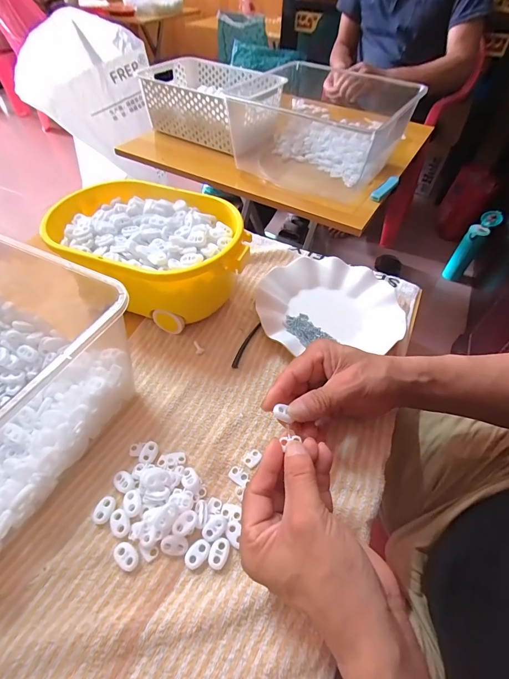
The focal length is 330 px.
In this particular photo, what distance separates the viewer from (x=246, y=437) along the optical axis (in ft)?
1.118

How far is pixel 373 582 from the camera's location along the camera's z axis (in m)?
0.195

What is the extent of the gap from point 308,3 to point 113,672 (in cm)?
192.9

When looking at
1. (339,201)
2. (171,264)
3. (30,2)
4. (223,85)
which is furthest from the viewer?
(30,2)

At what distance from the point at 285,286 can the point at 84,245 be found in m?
0.257

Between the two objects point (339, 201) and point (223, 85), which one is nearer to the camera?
point (339, 201)

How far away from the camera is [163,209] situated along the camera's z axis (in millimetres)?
424

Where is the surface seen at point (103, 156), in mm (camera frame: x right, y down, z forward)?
(-543, -659, 1199)

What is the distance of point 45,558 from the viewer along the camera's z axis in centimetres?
27.2

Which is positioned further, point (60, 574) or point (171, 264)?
point (171, 264)

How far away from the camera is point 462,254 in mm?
1187

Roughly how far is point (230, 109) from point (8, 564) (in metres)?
0.767

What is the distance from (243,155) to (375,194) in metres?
0.288

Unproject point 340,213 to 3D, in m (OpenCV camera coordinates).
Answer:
(0.159, -0.232, 0.613)

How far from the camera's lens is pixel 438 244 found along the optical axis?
1.496 m

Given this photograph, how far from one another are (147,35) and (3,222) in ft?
4.526

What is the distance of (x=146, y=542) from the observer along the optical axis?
10.73 inches

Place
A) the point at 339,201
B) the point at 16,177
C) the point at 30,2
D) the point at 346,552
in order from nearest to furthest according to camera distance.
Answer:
the point at 346,552, the point at 339,201, the point at 30,2, the point at 16,177

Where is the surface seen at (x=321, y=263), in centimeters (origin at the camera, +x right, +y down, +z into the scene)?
(9.8, -11.2, 48.9)

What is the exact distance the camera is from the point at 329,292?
475 mm

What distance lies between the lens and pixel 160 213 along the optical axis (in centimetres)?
42.1

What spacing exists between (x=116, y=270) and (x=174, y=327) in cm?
9.7

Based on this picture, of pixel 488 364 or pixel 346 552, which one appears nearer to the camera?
pixel 346 552
